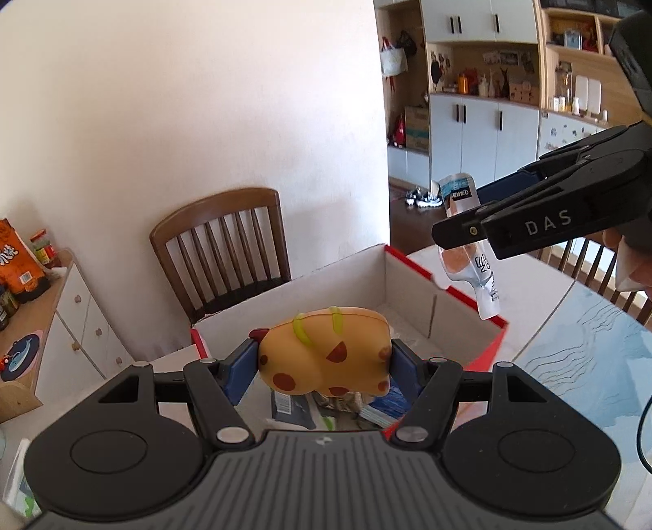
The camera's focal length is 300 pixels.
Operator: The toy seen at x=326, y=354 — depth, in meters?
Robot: ~0.134 m
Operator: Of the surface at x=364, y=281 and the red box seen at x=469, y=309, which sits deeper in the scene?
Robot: the surface at x=364, y=281
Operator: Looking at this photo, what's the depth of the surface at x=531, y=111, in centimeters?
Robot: ~149.1 cm
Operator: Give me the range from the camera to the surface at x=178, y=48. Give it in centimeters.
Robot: ~66.9 cm
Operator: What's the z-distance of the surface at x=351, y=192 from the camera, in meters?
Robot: ~1.255 m
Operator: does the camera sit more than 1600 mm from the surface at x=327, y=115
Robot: nope
